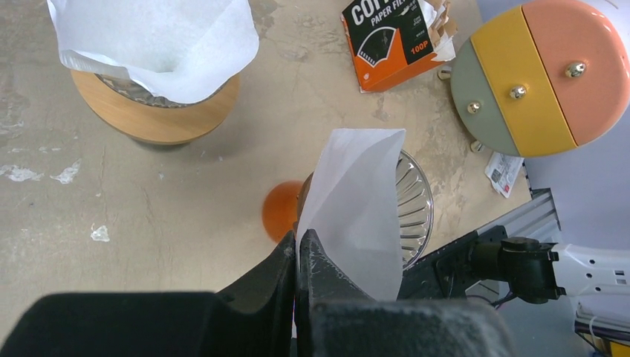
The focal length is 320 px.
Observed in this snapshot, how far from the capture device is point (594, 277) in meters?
0.396

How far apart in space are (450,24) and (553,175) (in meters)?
0.478

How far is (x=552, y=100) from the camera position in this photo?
455 millimetres

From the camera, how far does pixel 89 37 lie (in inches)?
6.66

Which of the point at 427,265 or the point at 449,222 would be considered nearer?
the point at 427,265

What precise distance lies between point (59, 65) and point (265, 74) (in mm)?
230

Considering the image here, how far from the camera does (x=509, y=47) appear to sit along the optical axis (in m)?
0.468

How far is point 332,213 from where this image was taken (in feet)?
0.475

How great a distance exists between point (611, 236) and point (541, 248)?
0.318 meters

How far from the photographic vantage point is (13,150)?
1.017 ft

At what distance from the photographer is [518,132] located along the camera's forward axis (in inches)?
20.19

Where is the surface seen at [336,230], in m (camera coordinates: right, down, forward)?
(0.008, 0.022, 0.146)

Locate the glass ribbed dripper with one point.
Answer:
[412,207]

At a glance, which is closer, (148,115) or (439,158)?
(148,115)

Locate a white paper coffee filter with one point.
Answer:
(357, 215)

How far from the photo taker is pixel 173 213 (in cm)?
36.9

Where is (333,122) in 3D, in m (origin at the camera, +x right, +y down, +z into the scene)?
(0.021, -0.090, 0.484)

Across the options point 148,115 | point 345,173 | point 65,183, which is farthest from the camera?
point 65,183

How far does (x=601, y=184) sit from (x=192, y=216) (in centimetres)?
75.2
